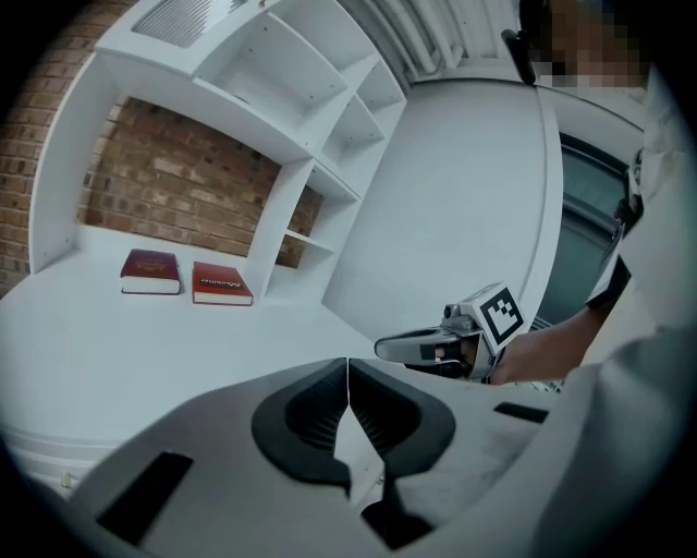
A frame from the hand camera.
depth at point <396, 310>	86.4 centimeters
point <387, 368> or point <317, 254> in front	point <387, 368>
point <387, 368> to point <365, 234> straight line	100.4 centimeters
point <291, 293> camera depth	70.3 centimeters
